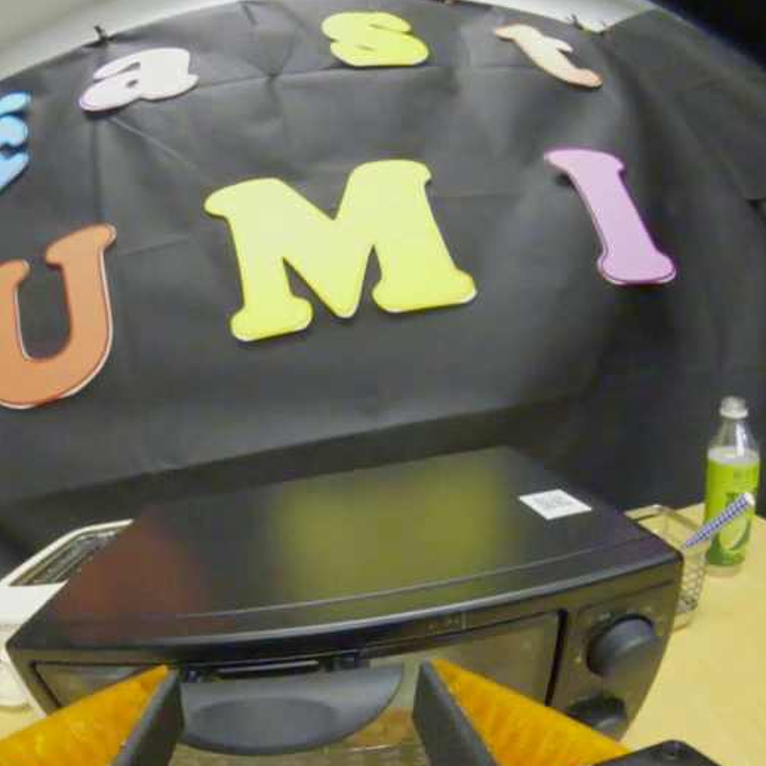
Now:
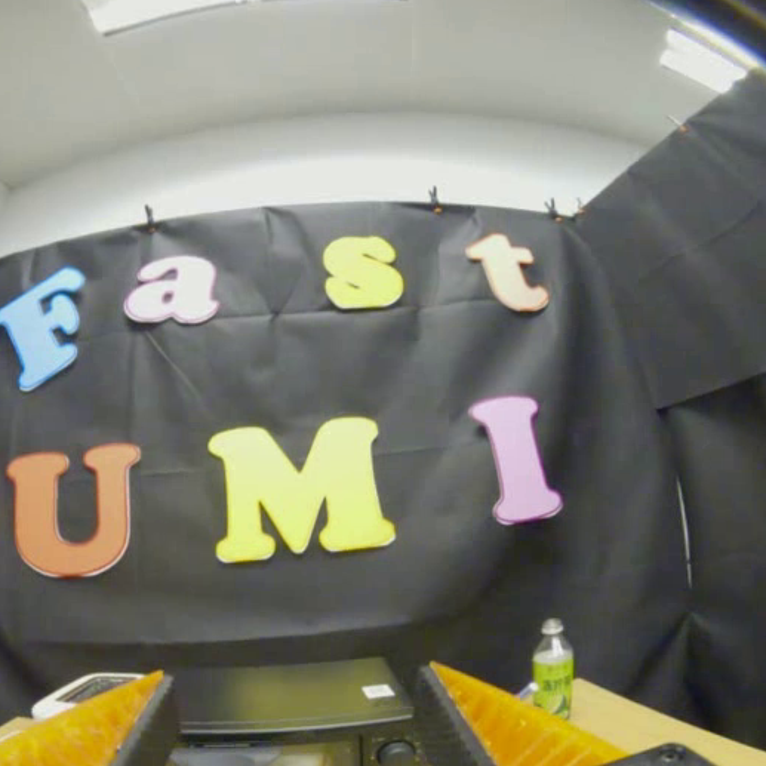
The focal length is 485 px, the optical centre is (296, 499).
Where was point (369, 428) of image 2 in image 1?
[418, 171]
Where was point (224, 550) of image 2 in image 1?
[242, 325]
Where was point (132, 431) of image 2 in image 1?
[103, 212]
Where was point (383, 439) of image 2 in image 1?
[438, 181]
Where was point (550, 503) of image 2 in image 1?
[662, 266]
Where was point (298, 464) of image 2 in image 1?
[330, 211]
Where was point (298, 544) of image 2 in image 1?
[344, 306]
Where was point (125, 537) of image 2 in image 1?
[107, 333]
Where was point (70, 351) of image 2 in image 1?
[19, 161]
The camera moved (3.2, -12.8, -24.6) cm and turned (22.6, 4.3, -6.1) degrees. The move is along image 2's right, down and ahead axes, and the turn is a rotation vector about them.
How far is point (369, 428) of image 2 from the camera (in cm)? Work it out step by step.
Same point in image 1: (418, 171)
Lens distortion: too large to triangulate
Depth by eye ~ 101.6 cm
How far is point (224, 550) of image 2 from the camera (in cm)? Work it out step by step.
Same point in image 1: (242, 325)
Lens distortion: too large to triangulate
Depth by eye ~ 92.9 cm
